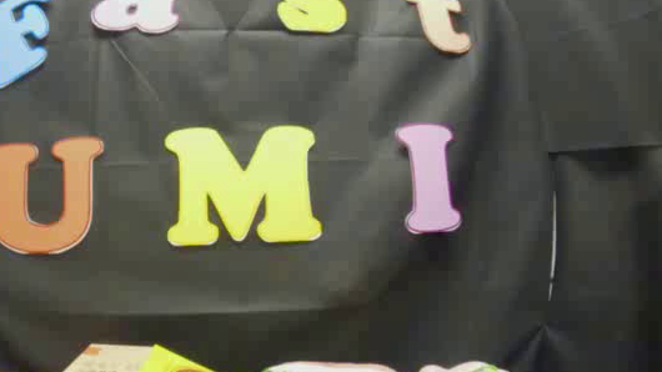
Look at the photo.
the spot at pixel (71, 119) or the spot at pixel (455, 281) in front = spot at pixel (71, 119)
the spot at pixel (356, 333) distance from the spot at pixel (71, 119) (millimetres) = 938
distance the spot at pixel (135, 205) to the spot at pixel (222, 348) (millimetres) = 442
lens-to-spot at pixel (222, 348) distance (millimetres) = 856
the spot at pixel (135, 205) observed depth (millimetres) = 861
depth reading for the spot at pixel (24, 106) (millimetres) = 824
